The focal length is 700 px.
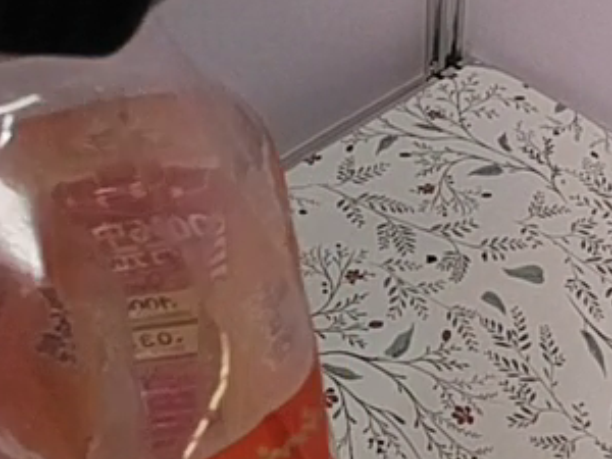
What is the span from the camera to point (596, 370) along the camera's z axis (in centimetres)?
44.5

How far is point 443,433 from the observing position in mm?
422

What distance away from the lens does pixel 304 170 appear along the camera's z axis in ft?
1.99

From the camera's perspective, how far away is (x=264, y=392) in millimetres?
67

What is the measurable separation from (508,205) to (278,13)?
0.840 ft

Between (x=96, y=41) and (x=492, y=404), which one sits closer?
(x=96, y=41)

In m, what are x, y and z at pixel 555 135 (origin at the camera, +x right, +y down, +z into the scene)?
(0.236, -0.088, 0.625)

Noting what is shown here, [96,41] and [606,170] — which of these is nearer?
[96,41]

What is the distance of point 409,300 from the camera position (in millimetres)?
499

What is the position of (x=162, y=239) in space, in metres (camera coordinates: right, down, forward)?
(-0.015, 0.001, 0.073)

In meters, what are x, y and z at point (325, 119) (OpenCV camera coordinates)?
(0.020, -0.112, 0.702)

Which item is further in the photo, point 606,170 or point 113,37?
point 606,170

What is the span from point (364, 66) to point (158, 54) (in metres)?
0.25

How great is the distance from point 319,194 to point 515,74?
279 mm

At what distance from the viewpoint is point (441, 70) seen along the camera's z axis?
2.485 ft

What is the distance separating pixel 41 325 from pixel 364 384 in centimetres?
40.0

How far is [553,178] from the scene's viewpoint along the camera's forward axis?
1.910ft

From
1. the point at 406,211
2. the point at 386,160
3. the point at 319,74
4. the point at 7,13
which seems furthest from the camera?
the point at 319,74

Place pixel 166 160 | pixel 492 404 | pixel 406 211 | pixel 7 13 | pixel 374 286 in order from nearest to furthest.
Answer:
pixel 7 13, pixel 166 160, pixel 492 404, pixel 374 286, pixel 406 211

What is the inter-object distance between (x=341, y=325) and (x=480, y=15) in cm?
40.1

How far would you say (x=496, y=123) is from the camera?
639 millimetres

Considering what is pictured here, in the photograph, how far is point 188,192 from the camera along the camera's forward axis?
2.98 inches

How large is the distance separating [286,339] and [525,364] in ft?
1.37
